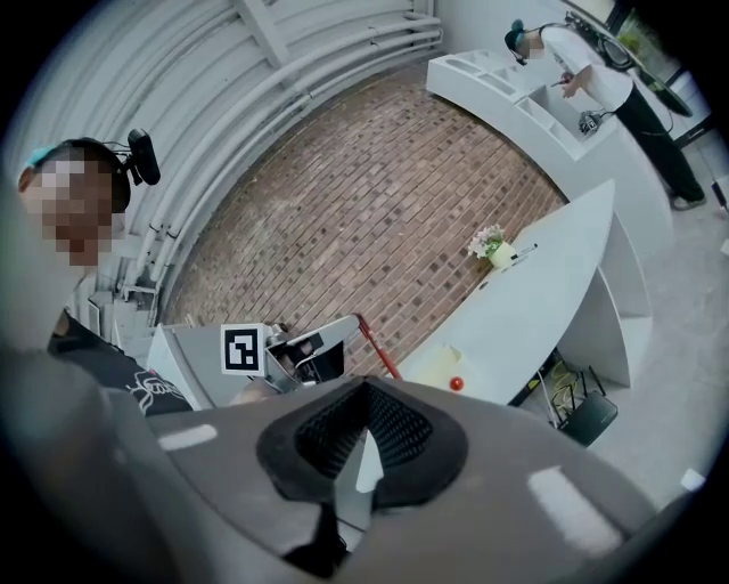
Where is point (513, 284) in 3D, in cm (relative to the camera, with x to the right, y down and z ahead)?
(53.1, -1.8, 50.8)

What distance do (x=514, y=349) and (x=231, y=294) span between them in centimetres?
147.5

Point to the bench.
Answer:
(548, 284)

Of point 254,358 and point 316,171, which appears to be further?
point 316,171

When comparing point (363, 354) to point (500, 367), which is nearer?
point (500, 367)

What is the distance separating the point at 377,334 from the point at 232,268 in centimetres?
108.6

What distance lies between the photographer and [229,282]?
3.412ft

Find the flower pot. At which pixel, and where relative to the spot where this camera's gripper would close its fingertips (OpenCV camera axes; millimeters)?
[492,248], offset (593, -245, 571)

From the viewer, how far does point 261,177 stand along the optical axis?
1.04m

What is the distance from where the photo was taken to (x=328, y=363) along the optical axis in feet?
0.75

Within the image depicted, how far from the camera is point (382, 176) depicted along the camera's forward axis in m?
0.92

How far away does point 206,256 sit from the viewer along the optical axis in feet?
3.58

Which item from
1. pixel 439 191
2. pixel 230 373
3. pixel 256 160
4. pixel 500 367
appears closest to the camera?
pixel 230 373

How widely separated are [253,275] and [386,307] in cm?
87.3

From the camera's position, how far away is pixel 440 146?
2.874ft

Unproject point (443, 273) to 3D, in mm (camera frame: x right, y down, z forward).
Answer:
(410, -86, 855)

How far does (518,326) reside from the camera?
350 millimetres

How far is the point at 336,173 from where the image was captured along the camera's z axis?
0.95m

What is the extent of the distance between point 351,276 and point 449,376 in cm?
69.5

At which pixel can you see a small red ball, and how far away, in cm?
(456, 383), 31.1 cm

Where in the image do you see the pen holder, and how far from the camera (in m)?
(436,365), 0.376 m
